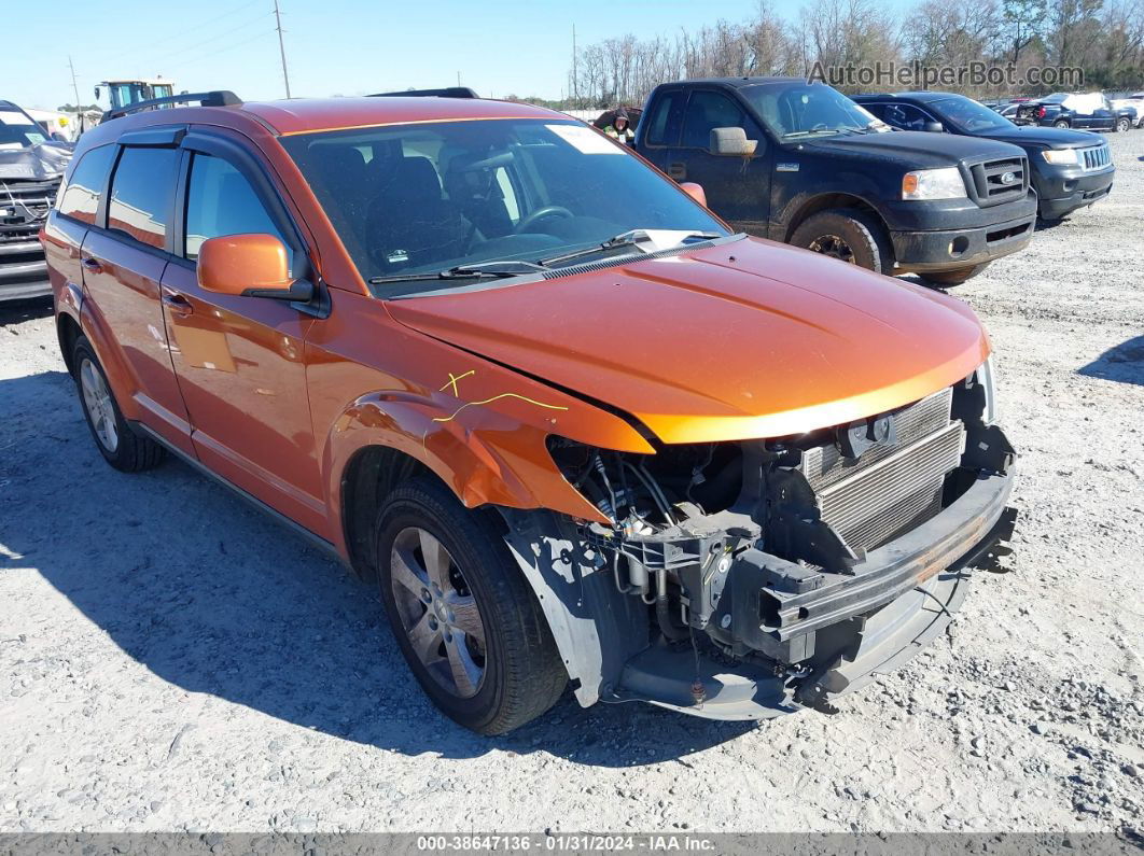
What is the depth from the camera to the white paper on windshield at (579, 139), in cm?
408.2
